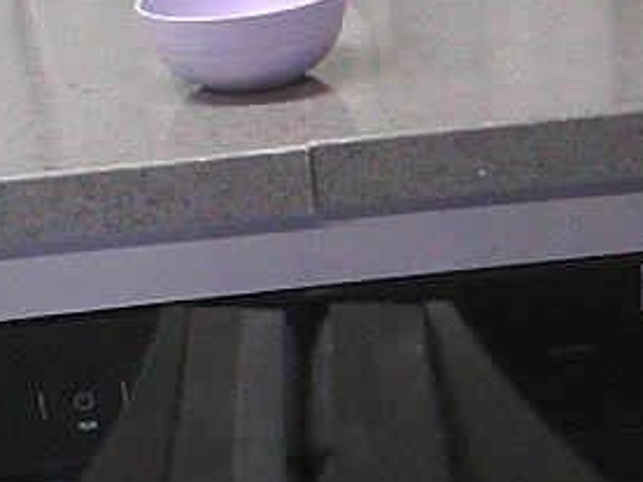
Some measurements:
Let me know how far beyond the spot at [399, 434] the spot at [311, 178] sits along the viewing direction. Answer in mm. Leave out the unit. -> 518
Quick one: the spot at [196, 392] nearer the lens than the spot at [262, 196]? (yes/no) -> Yes
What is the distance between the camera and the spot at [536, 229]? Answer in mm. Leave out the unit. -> 641
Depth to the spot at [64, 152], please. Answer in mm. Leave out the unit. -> 635
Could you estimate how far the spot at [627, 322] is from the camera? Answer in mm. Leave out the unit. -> 668
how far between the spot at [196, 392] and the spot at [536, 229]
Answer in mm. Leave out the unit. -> 557
